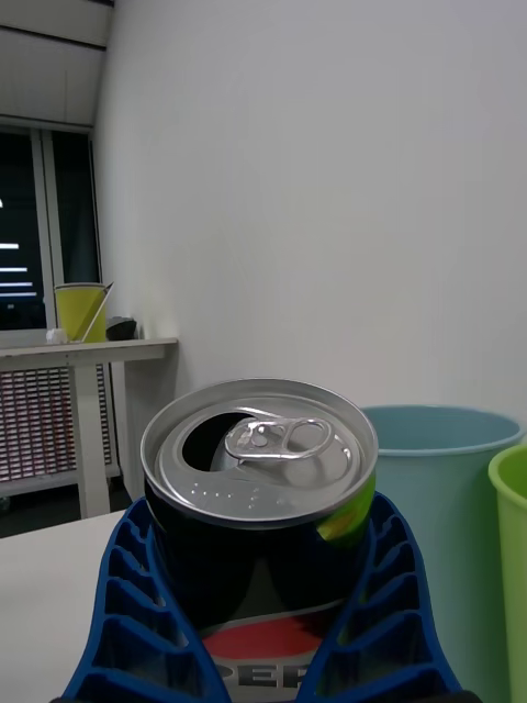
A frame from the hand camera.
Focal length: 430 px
[request] Is the distance from the camera to point (210, 368) smaller than the distance from the camera to point (478, 157)? Return a boolean.
[reply] false
[request] Work out how far point (382, 414) is from the camera's viewpoint.
[reply] 0.41 metres
[request] Estimate how far point (83, 105) lies from point (382, 414) in the physical scene.
[reply] 3.45 metres
[request] distance camera point (181, 116)
[reply] 1.29 metres
[request] Looking at this photo, what's the depth of point (83, 105)?
[reply] 3.02 metres
[request] What distance is point (135, 123) from the camera at?
[reply] 1.89 metres
[request] Estimate the distance from the camera to point (32, 405).
[reply] 3.06 metres
